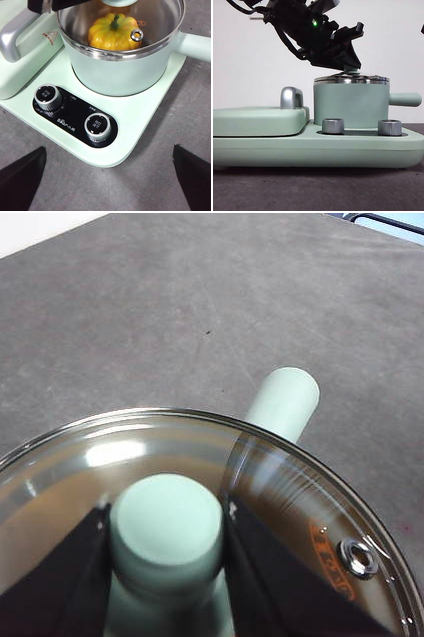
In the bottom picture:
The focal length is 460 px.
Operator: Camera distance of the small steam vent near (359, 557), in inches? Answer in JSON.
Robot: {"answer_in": 6.1}
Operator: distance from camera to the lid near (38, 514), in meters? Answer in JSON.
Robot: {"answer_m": 0.168}
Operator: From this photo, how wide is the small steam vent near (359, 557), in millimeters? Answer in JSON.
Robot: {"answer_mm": 10}
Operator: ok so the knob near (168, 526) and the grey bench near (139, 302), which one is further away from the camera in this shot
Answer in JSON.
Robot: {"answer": "grey bench"}
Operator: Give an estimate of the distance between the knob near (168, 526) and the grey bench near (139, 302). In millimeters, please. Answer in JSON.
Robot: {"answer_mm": 435}
